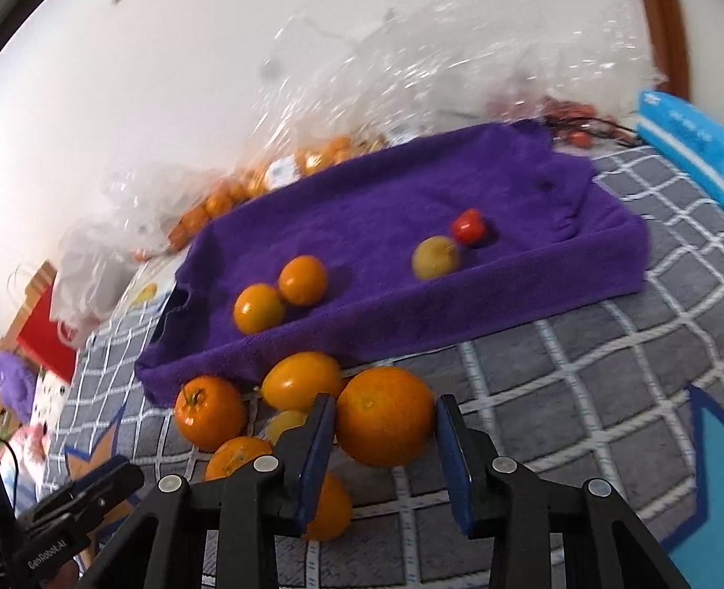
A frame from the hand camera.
[INFO] purple towel (x, y): (379, 209)
[INFO] point (533, 117) depth (m): 0.278
[INFO] point (432, 145) distance to camera (m): 0.287
[INFO] can see the red cherry tomato: yes
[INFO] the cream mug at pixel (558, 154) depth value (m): not visible
[INFO] the biggest round orange z-depth (m): 0.094
